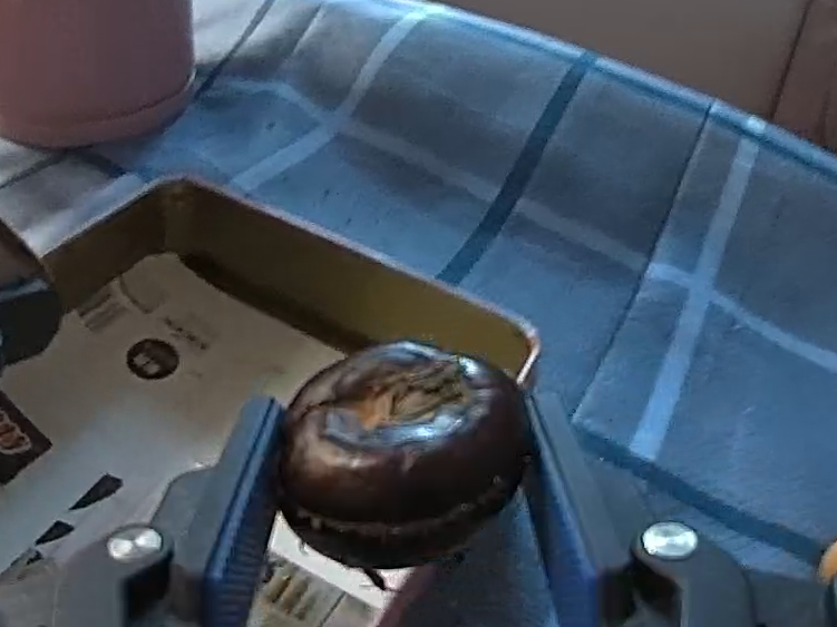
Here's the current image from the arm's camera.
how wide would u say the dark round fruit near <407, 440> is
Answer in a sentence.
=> It's about 3.7 cm across.
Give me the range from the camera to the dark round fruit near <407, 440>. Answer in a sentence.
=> It's 9.7 cm away.
